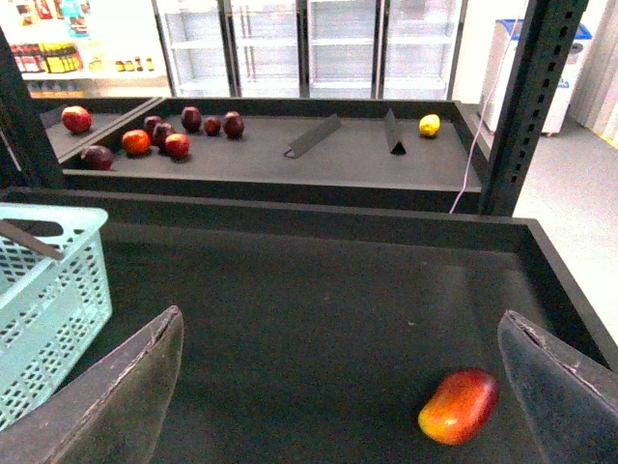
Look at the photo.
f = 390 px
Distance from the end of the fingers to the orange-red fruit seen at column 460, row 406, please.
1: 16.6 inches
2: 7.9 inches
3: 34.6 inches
1
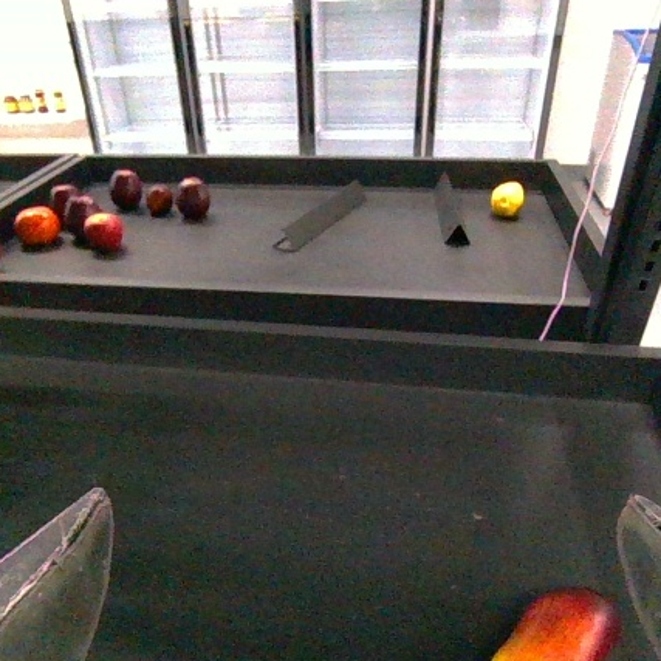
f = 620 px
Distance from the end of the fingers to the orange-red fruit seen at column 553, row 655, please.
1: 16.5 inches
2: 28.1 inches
1
